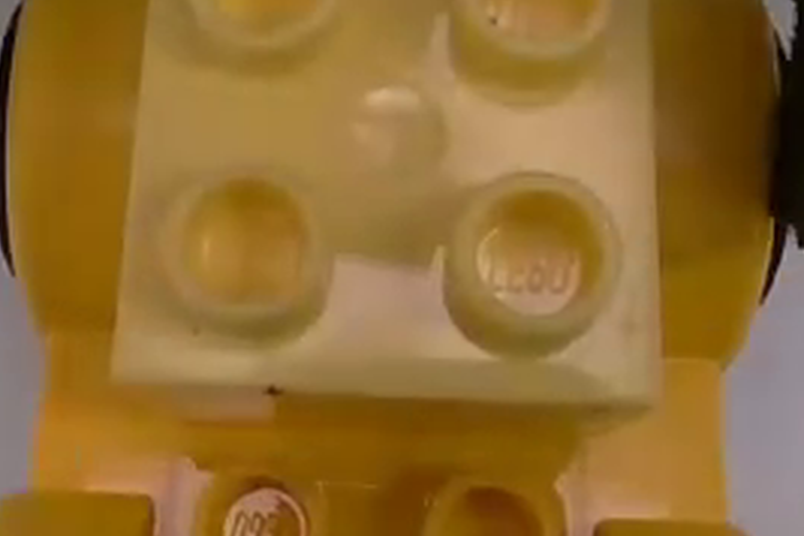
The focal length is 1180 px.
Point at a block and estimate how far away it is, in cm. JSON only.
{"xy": [392, 191], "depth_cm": 7.2}
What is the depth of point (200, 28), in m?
0.073
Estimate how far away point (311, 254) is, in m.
0.070
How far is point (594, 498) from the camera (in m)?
0.087
